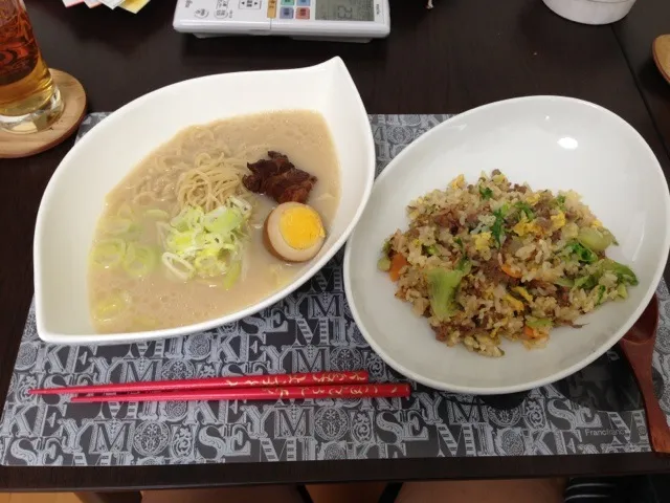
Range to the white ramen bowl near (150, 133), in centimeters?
Approximately 63.8 centimeters.

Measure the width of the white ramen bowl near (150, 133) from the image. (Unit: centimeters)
Approximately 17.2 centimeters.

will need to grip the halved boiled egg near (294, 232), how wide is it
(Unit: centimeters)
Approximately 4.2 centimeters.

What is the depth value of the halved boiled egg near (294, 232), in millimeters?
Approximately 580 millimeters.

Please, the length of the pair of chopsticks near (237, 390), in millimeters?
Approximately 242 millimeters.

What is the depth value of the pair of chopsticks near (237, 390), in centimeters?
Approximately 55.6 centimeters.

